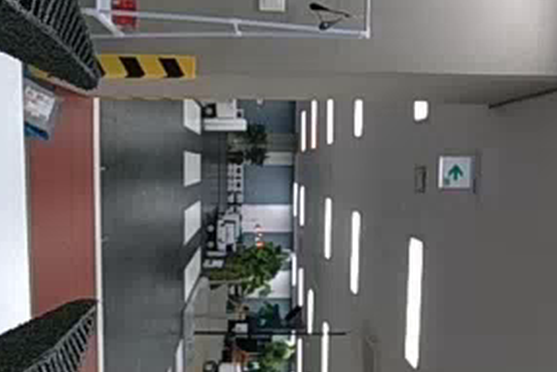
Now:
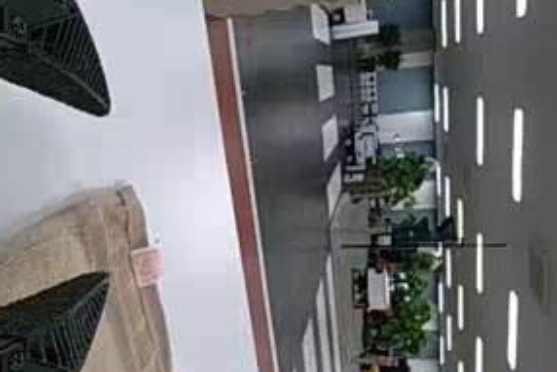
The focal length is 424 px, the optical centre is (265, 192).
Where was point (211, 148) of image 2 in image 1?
[8, 218]
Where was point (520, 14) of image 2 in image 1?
[357, 134]
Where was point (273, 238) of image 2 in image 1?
[118, 321]
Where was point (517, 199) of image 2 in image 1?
[354, 291]
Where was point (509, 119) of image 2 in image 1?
[349, 219]
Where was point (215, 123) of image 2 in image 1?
[17, 198]
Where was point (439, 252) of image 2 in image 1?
[291, 341]
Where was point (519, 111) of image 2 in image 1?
[356, 213]
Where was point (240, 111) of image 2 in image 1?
[96, 187]
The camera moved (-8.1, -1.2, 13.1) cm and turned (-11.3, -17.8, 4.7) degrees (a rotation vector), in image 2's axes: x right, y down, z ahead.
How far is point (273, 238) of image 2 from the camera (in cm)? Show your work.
Same point in image 1: (118, 321)
Lens distortion: small
Corrected for the turn = (118, 321) rotated by (11.3, 17.8, -4.7) degrees = (265, 234)
Shift in x = 265 − 273 = -8 px, too small to triangulate
Estimated depth ≈ 365.1 cm
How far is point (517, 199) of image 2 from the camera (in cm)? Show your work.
Same point in image 1: (354, 291)
Lens distortion: small
Corrected for the turn = (354, 291) rotated by (11.3, 17.8, -4.7) degrees = (508, 198)
Shift in x = 508 − 517 = -9 px, too small to triangulate
Estimated depth ≈ 575.8 cm
